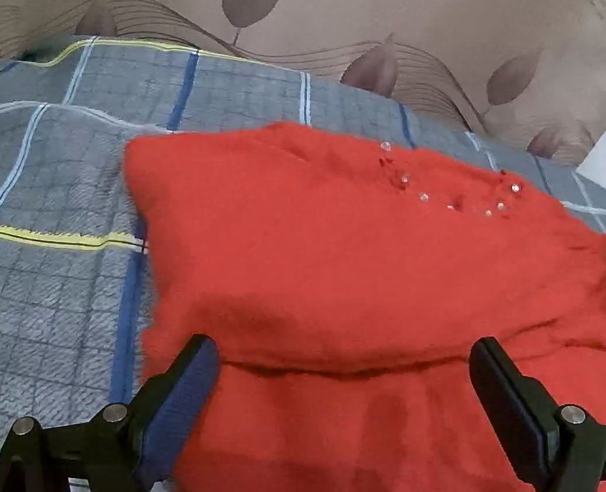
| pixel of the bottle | Not found. |
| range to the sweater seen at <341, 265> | 155 mm. |
